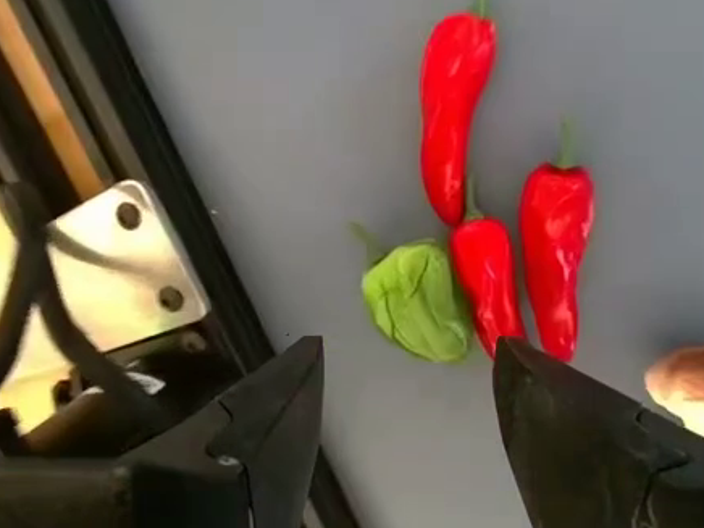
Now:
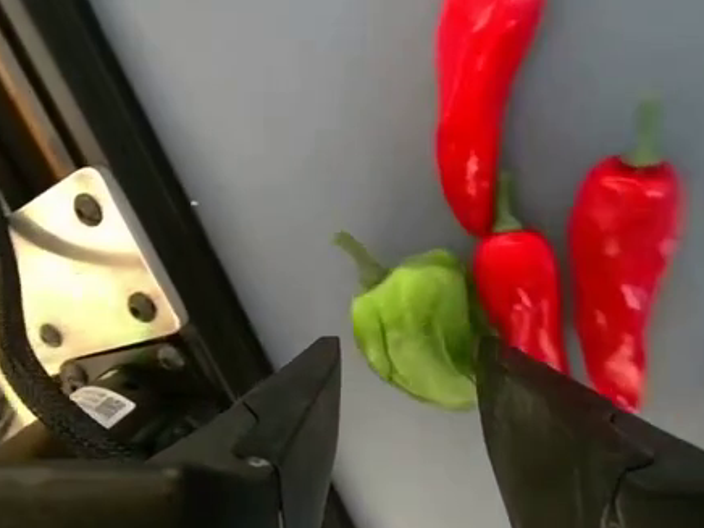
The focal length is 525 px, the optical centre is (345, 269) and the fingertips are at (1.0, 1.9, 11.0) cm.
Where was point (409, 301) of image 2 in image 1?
[405, 273]
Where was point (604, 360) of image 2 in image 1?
[548, 313]
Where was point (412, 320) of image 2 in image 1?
[408, 289]
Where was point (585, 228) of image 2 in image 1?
[530, 216]
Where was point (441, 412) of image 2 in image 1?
[436, 365]
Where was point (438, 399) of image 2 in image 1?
[431, 356]
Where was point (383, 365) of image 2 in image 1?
[387, 327]
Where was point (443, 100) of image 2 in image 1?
[425, 125]
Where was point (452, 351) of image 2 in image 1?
[439, 312]
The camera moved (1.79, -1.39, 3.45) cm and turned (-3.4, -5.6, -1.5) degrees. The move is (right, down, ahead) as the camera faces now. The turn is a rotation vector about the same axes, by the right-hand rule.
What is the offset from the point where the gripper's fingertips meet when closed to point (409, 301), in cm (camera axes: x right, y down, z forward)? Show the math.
Match in image 1: (405, 273)
Lens distortion: small
With the camera's turn undone = (405, 273) rotated by (3.4, 5.6, 1.5) degrees = (458, 244)
Disparity in y = 244 - 301 = -57 px
Pixels from centre = 244 - 269 = -25 px
Depth = (focal length · move down - pixels from centre · move ahead) / disparity = (525 · (-1.39) - (-25) · 3.45) / (-57) = (-729.75 - (-86.25)) / (-57) = -643.5 / (-57) = 11.3 cm
Right of the camera = (x - centre x) · depth / focal length = (409 - 345) · 11.3 / 525 = 1.4 cm
Down from the camera = (y - centre y) · depth / focal length = (301 - 269) · 11.3 / 525 = 0.7 cm
Offset = (right, down, depth) - fingertips = (1.4, 0.7, 11.3) - (1.0, 1.9, 11.0) = (0.4, -1.2, 0.3) cm
Between the fingers? maybe
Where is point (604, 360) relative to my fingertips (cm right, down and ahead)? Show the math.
Match in image 1: (548, 313)
Lens distortion: small
With the camera's turn undone = (548, 313) rotated by (3.4, 5.6, 1.5) degrees = (608, 289)
Disparity in y = 289 - 360 = -71 px
Pixels from centre = 289 - 269 = 20 px
Depth = (focal length · move down - pixels from centre · move ahead) / disparity = (525 · (-1.39) - 20 · 3.45) / (-71) = (-729.75 - 69) / (-71) = -798.75 / (-71) = 11.2 cm
Right of the camera = (x - centre x) · depth / focal length = (604 - 345) · 11.2 / 525 = 5.5 cm
Down from the camera = (y - centre y) · depth / focal length = (360 - 269) · 11.2 / 525 = 1.9 cm
Offset = (right, down, depth) - fingertips = (5.5, 1.9, 11.2) - (1.0, 1.9, 11.0) = (4.5, 0.0, 0.2) cm
Between the fingers? maybe
